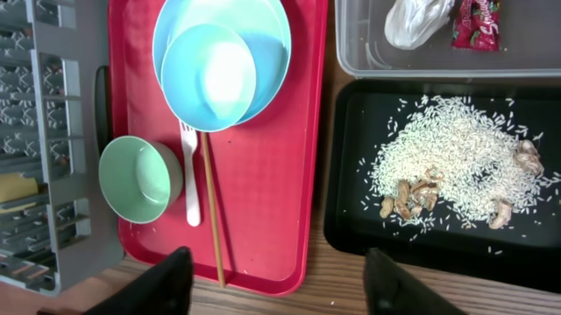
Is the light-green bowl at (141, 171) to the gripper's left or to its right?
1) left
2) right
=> 1
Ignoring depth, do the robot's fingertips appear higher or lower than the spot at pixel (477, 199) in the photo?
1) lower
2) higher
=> 1
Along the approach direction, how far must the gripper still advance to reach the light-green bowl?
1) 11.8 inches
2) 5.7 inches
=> 1
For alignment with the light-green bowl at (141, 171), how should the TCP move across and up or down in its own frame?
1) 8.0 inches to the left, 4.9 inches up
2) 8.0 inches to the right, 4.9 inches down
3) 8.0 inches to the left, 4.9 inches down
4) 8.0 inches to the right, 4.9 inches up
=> 3
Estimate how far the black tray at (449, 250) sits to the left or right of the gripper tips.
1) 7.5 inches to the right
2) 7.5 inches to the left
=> 1
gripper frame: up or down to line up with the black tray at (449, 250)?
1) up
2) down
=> 2
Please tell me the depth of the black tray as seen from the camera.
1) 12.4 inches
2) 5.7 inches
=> 1
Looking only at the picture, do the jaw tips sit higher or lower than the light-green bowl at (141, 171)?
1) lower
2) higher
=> 1
